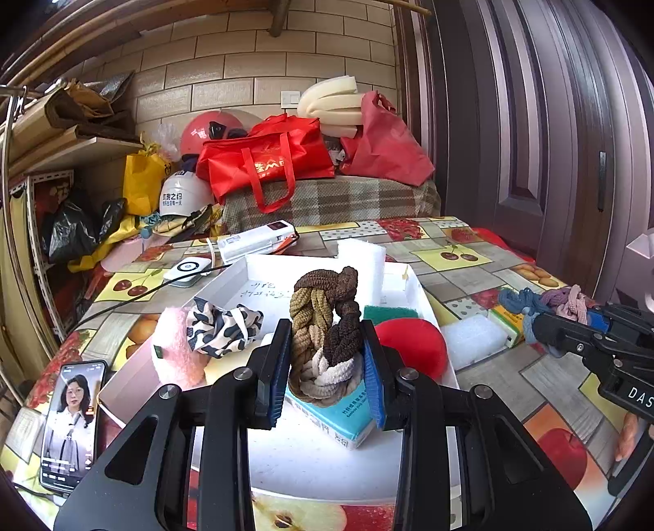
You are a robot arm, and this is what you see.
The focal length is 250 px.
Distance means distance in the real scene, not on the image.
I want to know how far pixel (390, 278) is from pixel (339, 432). 25.1 cm
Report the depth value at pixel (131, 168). 58.6 cm
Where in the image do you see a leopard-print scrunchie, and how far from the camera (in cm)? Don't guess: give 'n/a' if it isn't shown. (223, 327), 17.6 cm
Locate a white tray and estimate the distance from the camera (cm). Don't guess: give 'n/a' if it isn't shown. (414, 283), 30.1 cm
